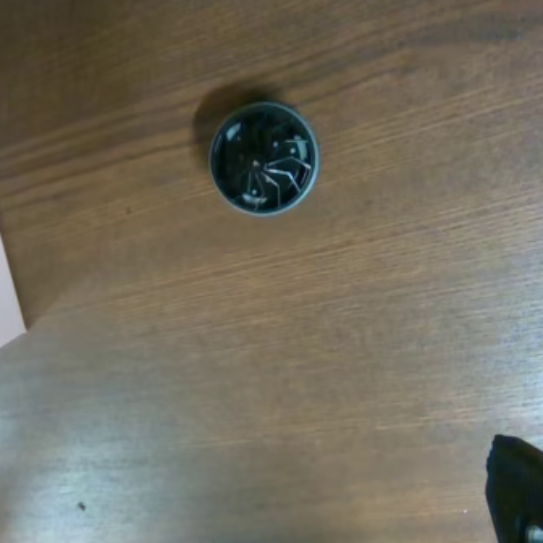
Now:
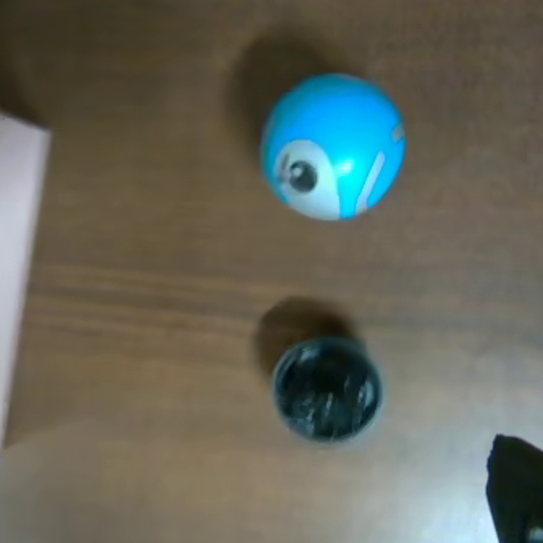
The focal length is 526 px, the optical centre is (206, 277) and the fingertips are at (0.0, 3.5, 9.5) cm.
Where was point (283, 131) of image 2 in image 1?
out of view
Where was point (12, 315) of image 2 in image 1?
out of view
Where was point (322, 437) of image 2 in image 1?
[270, 204]
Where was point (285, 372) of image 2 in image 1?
[217, 156]
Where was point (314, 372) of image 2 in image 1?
[243, 145]
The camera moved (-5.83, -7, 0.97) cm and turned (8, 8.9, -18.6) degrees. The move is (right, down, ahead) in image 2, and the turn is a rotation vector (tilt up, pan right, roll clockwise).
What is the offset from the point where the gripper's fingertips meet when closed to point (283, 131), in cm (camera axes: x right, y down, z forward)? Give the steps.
Match in image 1: out of view, so can't triangulate
Depth ≈ 21.2 cm
Right of the camera = (x - centre x) * depth / focal length = (283 - 206) * 21.2 / 526 = 3.1 cm
Down from the camera = (y - centre y) * depth / focal length = (131 - 277) * 21.2 / 526 = -5.9 cm
Offset = (right, down, depth) - fingertips = (3.1, -5.9, 21.2) - (0.0, 3.5, 9.5) = (3.1, -9.4, 11.7) cm
Would the fingertips close on that exact spot? no
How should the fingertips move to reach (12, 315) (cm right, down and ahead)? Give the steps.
Match in image 1: out of view, so can't triangulate
Depth ≈ 28.8 cm
Right of the camera = (x - centre x) * depth / focal length = (12 - 206) * 28.8 / 526 = -10.6 cm
Down from the camera = (y - centre y) * depth / focal length = (315 - 277) * 28.8 / 526 = 2.1 cm
Offset = (right, down, depth) - fingertips = (-10.6, 2.1, 28.8) - (0.0, 3.5, 9.5) = (-10.6, -1.4, 19.3) cm
Would the fingertips close on that exact spot? no
